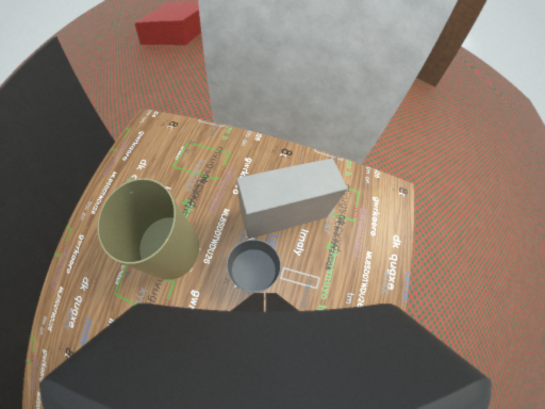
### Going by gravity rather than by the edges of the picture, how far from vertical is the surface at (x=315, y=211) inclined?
Approx. 0 deg

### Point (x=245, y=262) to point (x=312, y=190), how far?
Approx. 5 in

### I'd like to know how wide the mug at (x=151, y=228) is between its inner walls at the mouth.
Approx. 3 in

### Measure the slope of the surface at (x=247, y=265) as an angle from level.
Approx. 0 deg

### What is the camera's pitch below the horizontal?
Approx. 65 deg

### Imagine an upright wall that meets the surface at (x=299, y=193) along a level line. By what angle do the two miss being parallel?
Approx. 90 deg

